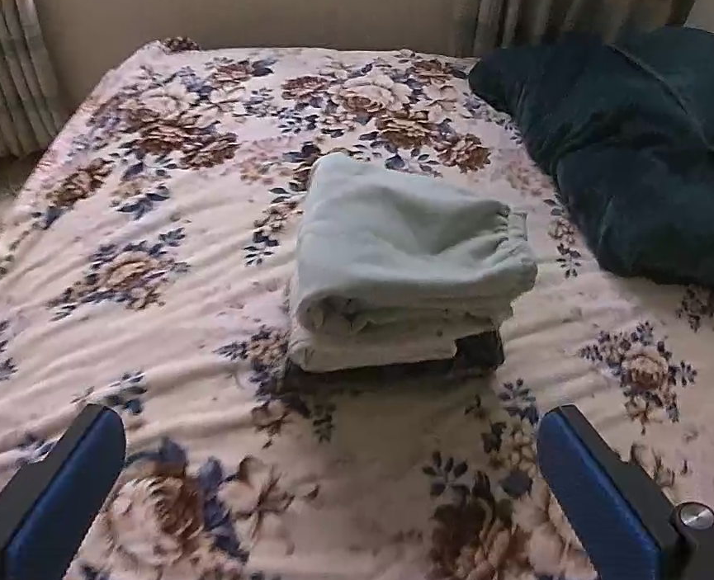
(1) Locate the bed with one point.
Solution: <177, 327>
